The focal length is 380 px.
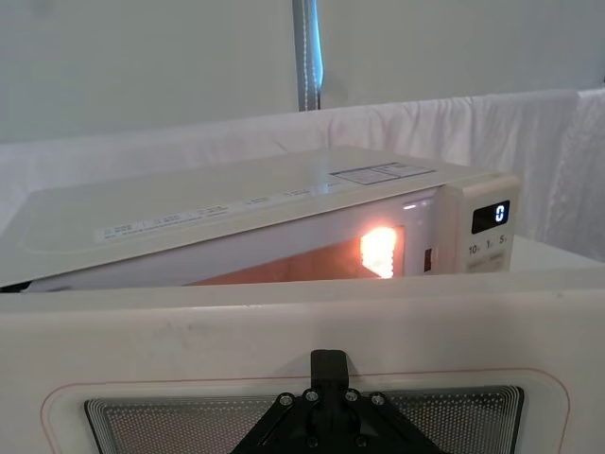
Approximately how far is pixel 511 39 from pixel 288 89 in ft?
2.411

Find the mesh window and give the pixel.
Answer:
(455,416)

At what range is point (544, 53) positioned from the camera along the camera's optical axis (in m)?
1.172

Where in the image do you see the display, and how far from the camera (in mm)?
(491, 217), 348 mm

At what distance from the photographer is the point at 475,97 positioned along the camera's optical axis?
79.9 cm

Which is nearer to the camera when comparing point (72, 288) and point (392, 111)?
point (72, 288)

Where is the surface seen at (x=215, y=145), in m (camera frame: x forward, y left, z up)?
(0.562, 0.135, 0.124)

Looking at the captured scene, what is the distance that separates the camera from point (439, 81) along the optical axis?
102.7 cm

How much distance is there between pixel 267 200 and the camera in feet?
1.052

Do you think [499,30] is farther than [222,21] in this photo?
Yes

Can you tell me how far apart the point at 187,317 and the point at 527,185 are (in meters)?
1.006

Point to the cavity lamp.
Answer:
(380,251)

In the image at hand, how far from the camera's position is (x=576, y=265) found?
70.4cm

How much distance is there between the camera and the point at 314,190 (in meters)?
0.344

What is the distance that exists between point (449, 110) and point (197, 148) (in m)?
0.516

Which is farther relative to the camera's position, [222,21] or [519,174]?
[519,174]

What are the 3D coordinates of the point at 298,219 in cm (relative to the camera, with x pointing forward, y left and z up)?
(27.7, 0.5, 0.6)

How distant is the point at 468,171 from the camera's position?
14.83 inches

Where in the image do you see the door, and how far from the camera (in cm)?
(283, 322), 16.9 cm

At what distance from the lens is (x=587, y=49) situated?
1.257 m

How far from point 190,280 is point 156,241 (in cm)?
3.4
